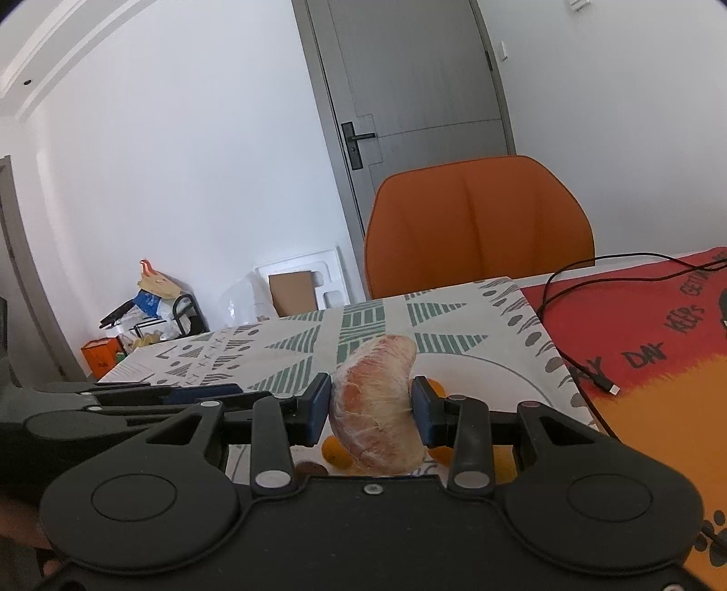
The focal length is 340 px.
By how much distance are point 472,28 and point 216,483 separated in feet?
6.052

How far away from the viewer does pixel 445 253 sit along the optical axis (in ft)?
2.201

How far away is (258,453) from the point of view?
0.211 feet

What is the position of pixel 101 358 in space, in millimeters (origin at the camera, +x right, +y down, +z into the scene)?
(-1967, 411, 1833)

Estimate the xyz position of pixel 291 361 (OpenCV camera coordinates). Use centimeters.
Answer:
(-9.5, 6.9, 37.6)

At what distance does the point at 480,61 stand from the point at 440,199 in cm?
117.1

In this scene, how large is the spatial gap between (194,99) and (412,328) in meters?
1.780

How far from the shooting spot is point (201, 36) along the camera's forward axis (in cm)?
121.9

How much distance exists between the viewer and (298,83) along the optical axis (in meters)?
1.356

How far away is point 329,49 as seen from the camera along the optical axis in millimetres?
1276

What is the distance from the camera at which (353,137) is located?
1453 millimetres

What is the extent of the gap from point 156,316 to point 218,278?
1.395ft

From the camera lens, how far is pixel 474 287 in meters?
0.443

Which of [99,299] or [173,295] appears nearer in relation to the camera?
[173,295]

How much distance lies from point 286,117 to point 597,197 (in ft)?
4.517

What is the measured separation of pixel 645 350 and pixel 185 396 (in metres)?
0.374

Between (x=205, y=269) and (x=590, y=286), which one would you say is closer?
(x=590, y=286)

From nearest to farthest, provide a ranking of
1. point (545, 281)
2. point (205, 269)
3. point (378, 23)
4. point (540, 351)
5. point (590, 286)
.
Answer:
point (540, 351) < point (590, 286) < point (545, 281) < point (378, 23) < point (205, 269)

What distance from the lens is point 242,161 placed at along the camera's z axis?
151.7 centimetres

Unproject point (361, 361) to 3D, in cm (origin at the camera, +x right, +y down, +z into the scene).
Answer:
(-0.5, 2.3, 12.7)

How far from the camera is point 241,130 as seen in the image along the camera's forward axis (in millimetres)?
1453

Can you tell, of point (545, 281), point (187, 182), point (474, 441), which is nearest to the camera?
point (474, 441)

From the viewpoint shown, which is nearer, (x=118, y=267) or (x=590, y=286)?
(x=590, y=286)
